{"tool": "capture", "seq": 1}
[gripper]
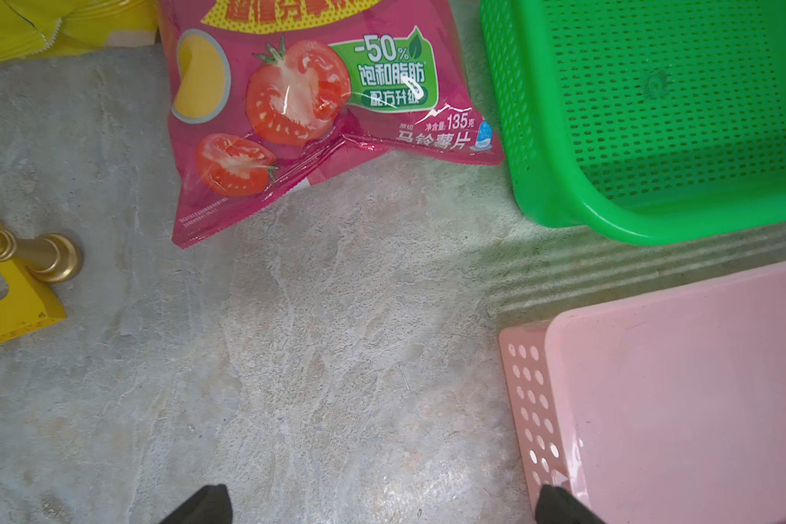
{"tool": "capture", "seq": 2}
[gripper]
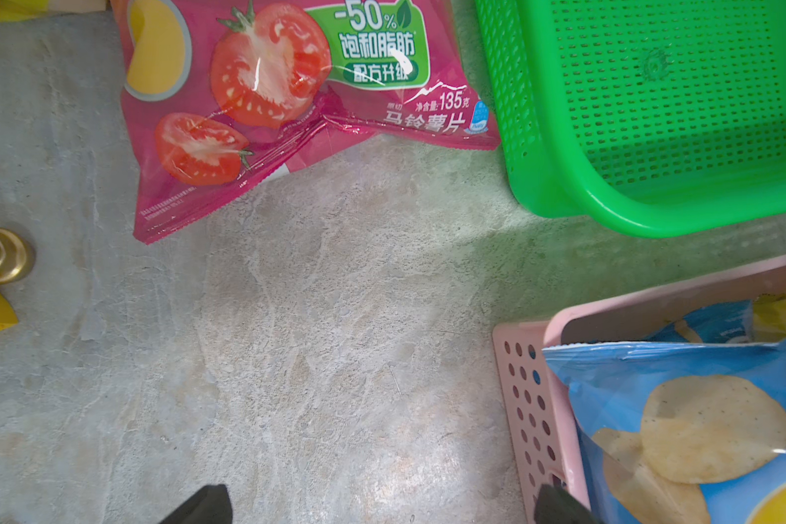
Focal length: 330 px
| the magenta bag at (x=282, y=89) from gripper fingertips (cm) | 16 |
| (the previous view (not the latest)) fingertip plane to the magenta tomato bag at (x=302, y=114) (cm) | 13 |
